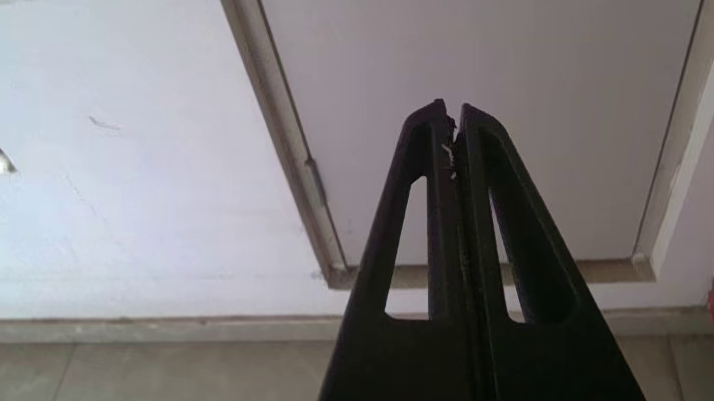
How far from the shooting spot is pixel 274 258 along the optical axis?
1.105 metres

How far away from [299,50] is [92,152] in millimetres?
347

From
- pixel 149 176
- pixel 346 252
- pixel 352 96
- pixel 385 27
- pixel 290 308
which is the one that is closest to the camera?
pixel 385 27

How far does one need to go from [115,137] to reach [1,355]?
76.9 centimetres

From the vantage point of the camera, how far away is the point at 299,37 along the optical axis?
30.13 inches

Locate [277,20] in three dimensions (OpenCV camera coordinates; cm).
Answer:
(-9.2, -21.1, 74.9)

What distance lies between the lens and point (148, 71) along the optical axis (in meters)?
0.791

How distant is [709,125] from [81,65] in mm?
775

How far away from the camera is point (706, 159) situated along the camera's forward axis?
2.720ft

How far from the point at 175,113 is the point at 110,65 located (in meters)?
0.098

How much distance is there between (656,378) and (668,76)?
0.625m

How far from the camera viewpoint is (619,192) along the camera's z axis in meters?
0.948

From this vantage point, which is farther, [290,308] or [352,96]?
[290,308]

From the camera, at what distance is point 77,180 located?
974 mm

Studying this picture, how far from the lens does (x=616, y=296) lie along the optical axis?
113.2 centimetres

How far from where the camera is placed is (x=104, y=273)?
1.188 m

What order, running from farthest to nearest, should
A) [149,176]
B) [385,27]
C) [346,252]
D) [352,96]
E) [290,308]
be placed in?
[290,308] → [346,252] → [149,176] → [352,96] → [385,27]

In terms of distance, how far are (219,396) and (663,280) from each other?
828 millimetres

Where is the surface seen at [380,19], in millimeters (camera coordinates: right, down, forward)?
(27, -210, 736)

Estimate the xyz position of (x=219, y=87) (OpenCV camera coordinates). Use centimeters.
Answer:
(-16.8, -14.1, 80.3)

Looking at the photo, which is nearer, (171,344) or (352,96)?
(352,96)

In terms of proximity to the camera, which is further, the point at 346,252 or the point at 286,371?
the point at 286,371

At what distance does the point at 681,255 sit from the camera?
3.308 ft
